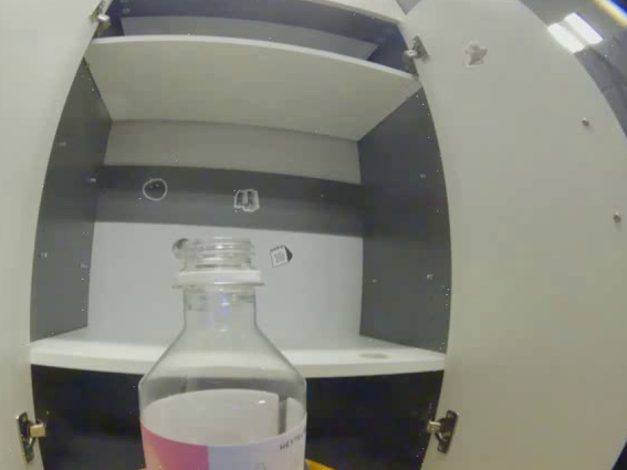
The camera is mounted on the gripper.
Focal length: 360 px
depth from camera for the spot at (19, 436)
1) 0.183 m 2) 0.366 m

1) 0.183 m

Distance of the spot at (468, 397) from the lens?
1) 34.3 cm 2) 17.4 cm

1) 34.3 cm

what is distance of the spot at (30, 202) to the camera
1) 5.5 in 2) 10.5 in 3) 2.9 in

2) 10.5 in

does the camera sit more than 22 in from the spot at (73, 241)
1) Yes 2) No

2) No

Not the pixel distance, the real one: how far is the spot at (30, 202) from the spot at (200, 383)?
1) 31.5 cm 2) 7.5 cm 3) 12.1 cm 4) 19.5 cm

1) 31.5 cm

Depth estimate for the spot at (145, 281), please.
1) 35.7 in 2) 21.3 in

2) 21.3 in

